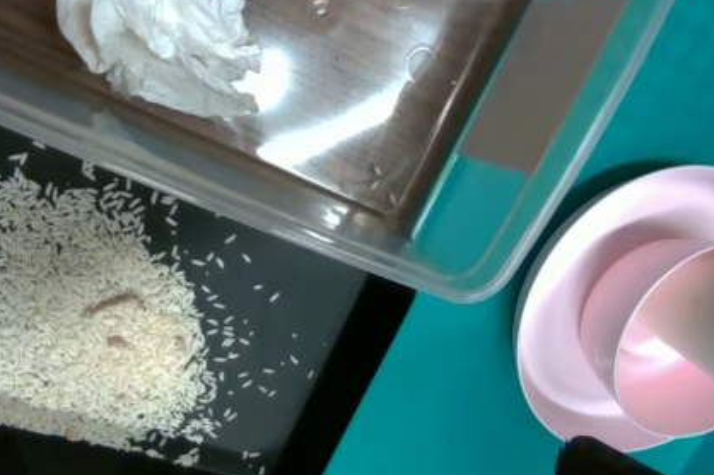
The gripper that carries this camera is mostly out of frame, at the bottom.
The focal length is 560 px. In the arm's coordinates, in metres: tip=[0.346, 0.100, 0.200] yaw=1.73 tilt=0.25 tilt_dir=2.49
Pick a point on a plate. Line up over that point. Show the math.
Plate: at (689, 200)
Going straight down, the gripper lands at: (221, 217)
Offset right in the picture ≈ 0.275 m
Offset up in the picture ≈ 0.004 m
Picture right, in the arm's axes = (cos(yaw), sin(yaw)) = (cos(1.73), sin(1.73)) = (-0.159, 0.987)
Picture up, in the arm's axes = (-sin(yaw), cos(yaw)) = (-0.987, -0.159)
Move = offset right × picture right + offset up × picture up = 0.275 × (-0.159, 0.987) + 0.004 × (-0.987, -0.159) = (-0.048, 0.271) m
Target = tip + move = (0.346, 0.100) + (-0.048, 0.271) = (0.298, 0.371) m
Distance to move = √((-0.048)² + 0.271²) = 0.275 m
Already lined up (within 0.02 m)? 0.275 ≥ 0.02, so no
